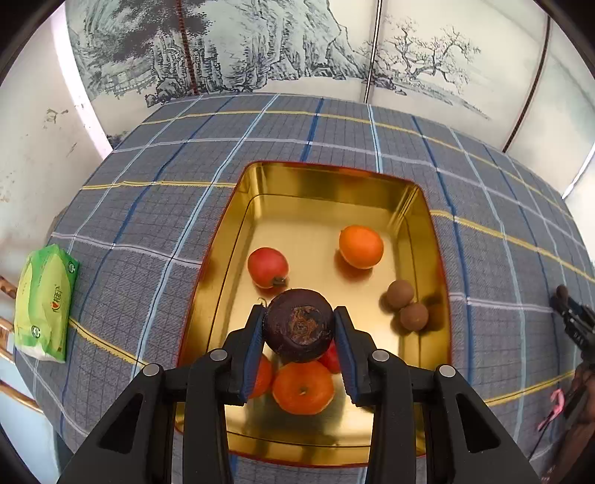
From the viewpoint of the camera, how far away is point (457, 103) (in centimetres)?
41.8

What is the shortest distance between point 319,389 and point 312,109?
1.460ft

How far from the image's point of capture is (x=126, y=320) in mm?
169

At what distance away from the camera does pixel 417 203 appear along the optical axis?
20.0 cm

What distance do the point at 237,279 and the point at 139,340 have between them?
114 millimetres

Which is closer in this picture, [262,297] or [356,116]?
[262,297]

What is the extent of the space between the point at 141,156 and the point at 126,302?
0.925ft

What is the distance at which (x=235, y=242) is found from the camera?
212mm

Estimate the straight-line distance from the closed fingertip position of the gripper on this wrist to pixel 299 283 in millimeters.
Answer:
67

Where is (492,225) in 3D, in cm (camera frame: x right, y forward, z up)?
(28.3, 24.2, 3.9)

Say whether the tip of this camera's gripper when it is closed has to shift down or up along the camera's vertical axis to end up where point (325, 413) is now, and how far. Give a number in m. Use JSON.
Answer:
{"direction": "down", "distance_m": 0.087}

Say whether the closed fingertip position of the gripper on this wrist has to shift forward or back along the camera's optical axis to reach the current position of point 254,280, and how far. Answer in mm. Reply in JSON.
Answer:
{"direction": "forward", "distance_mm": 49}

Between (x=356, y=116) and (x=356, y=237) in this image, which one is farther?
(x=356, y=116)

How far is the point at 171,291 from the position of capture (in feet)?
0.62

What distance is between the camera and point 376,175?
20.5 cm

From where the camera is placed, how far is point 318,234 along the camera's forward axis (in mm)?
224

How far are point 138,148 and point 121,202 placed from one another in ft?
0.52

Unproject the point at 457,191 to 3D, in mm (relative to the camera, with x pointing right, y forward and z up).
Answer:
(238, 273, 91)

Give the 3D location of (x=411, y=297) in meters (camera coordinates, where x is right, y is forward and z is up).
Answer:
(0.092, 0.168, -0.037)

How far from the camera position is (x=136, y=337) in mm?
163

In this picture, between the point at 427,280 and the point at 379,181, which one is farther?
the point at 379,181

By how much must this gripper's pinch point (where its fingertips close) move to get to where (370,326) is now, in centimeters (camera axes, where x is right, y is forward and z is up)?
(6.1, 4.8, -2.7)

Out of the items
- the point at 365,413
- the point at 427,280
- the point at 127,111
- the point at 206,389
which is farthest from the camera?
the point at 127,111

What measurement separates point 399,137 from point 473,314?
0.31 metres

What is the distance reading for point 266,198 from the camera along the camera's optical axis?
24.3 cm

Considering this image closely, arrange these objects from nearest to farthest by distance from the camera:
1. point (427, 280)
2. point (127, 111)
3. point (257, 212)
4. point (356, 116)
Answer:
point (427, 280) < point (257, 212) < point (356, 116) < point (127, 111)

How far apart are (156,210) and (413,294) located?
29.4 cm
